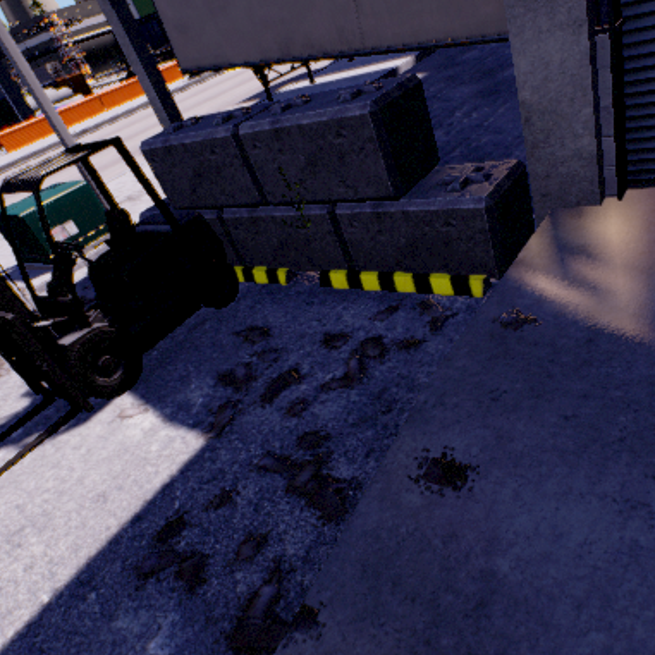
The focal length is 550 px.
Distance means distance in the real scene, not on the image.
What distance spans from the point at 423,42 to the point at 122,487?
13.2m

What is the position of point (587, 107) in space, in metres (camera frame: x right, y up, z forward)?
(2.38, 1.99, 4.84)

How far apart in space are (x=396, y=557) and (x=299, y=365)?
2.70 metres

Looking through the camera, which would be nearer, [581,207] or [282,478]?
[282,478]

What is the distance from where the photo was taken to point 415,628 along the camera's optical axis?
9.06 ft

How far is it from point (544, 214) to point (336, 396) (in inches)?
118

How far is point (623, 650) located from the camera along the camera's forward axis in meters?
2.25

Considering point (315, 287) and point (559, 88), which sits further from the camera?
point (315, 287)

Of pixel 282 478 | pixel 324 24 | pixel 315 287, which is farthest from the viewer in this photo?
pixel 324 24

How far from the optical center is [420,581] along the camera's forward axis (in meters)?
2.93

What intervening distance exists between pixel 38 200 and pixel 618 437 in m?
5.48

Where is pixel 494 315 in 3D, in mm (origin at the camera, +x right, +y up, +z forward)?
(1392, 91, 4392)

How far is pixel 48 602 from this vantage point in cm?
413

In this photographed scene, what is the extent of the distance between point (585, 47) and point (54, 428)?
622 centimetres

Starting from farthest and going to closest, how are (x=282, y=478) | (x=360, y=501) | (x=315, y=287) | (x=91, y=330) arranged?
(x=315, y=287)
(x=91, y=330)
(x=282, y=478)
(x=360, y=501)

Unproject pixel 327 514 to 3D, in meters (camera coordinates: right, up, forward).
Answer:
(0.02, -1.32, 3.82)

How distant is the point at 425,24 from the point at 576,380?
12990mm

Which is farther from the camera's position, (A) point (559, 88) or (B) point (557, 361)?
(A) point (559, 88)

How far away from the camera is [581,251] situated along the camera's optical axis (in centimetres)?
471

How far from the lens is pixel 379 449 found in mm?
4157

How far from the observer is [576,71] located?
4.73 metres

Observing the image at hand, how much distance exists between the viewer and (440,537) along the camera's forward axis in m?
3.06

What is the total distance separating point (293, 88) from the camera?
20.4 meters
